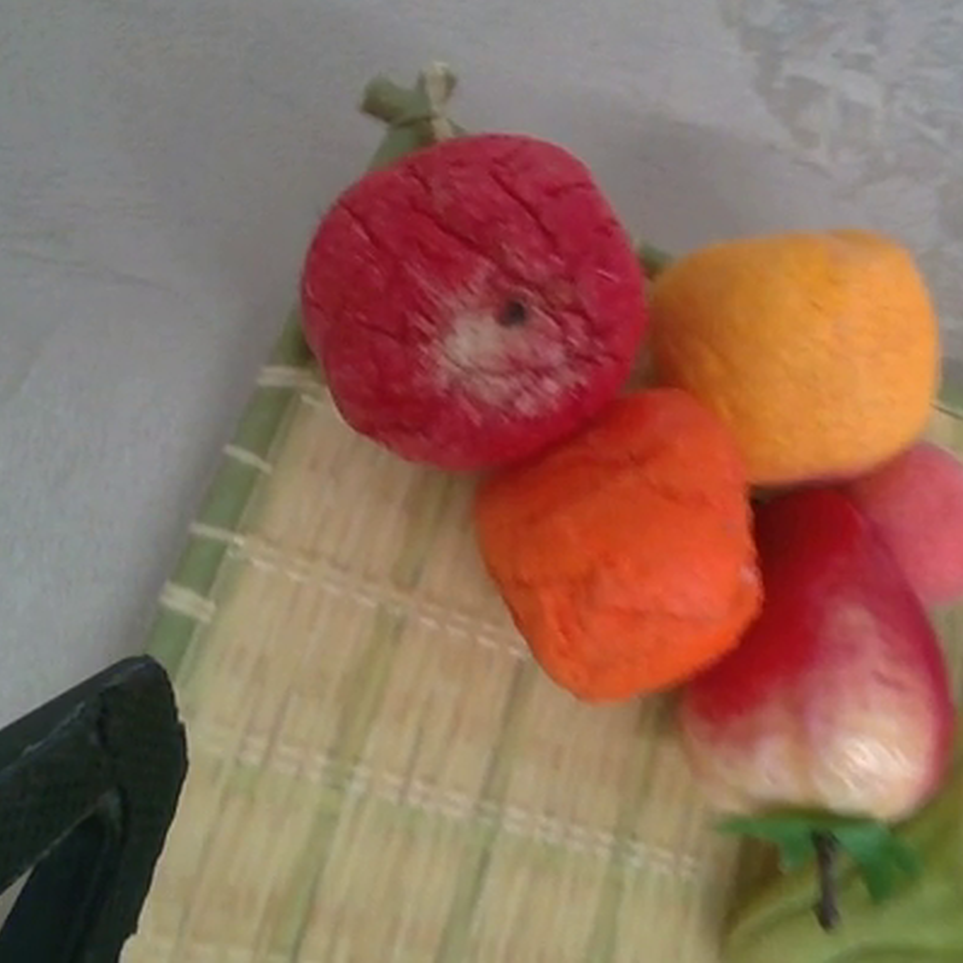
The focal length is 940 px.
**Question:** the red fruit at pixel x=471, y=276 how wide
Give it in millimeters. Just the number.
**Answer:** 60

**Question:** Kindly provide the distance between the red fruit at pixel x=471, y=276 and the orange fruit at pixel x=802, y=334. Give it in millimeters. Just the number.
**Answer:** 73

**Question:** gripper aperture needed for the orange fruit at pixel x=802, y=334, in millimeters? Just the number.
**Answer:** 60

